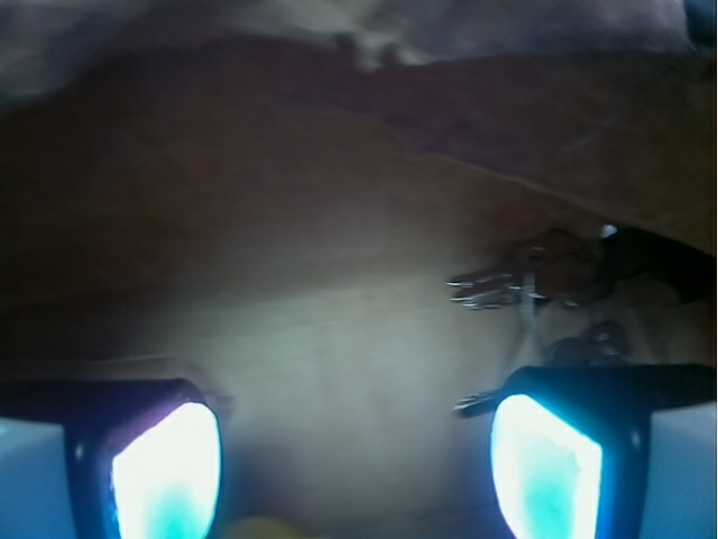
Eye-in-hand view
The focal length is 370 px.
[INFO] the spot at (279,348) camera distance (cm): 11.9
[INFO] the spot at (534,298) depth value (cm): 12.7
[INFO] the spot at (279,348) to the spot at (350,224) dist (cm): 4.6
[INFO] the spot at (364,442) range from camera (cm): 11.1
